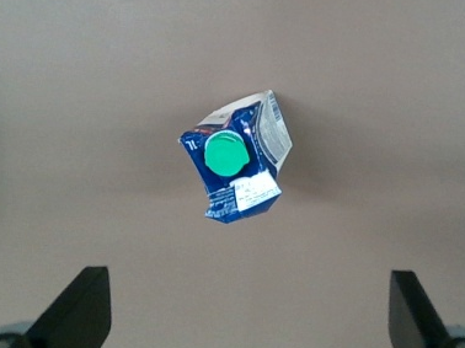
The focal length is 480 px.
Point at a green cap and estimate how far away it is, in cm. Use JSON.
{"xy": [226, 156], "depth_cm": 35.3}
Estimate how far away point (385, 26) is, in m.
0.53
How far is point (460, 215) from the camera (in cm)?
55.5
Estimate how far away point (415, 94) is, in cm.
54.0
